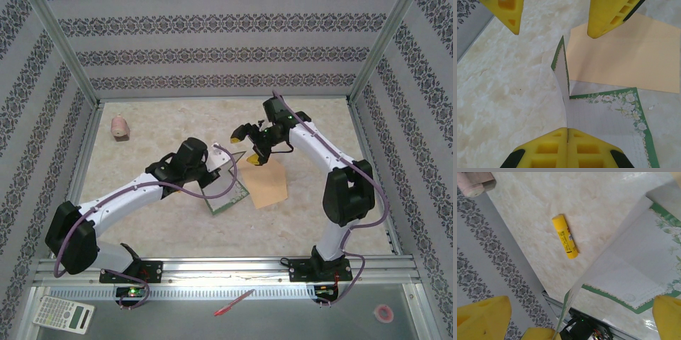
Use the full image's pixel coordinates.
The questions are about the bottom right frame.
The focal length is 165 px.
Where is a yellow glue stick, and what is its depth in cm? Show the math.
Location: (564, 236)
Endpoints: (556, 215), (574, 258)
Apparent size = √((574 - 556)² + (258 - 215)²) = 47 px
Actual size ≈ 9.8 cm
Depth = focal length × actual size / apparent size = 165 × 9.8 / 47 = 34.4 cm
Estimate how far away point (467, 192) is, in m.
0.44
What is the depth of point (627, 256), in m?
0.27
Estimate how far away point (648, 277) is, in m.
0.27
